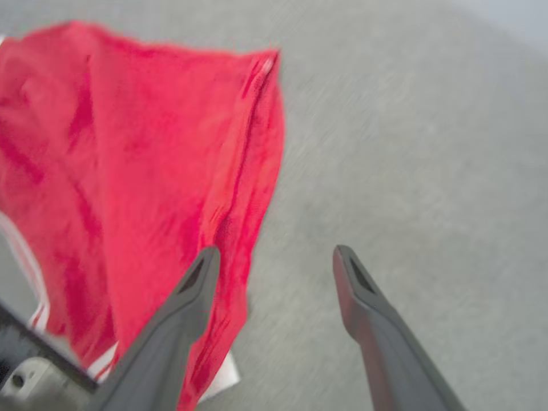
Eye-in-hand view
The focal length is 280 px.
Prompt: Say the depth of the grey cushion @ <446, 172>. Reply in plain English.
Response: It's about 0.257 metres away.

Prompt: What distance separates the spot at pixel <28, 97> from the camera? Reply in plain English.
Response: That's 0.239 metres.

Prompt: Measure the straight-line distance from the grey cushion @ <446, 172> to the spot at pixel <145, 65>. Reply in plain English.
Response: Estimated: 0.293 metres.

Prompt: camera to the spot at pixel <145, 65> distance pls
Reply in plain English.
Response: Roughly 0.255 metres from the viewpoint.

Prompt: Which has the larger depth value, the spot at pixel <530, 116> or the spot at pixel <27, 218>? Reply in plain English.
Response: The spot at pixel <530, 116> is deeper.

